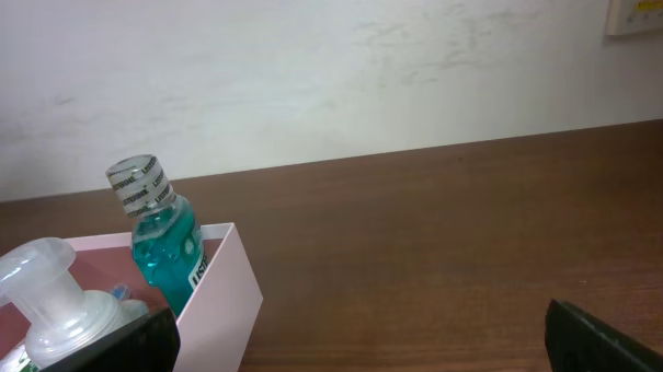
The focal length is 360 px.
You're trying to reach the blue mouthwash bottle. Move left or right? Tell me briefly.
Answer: Left, that's it.
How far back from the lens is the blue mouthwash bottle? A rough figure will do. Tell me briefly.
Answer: Approximately 231 mm.
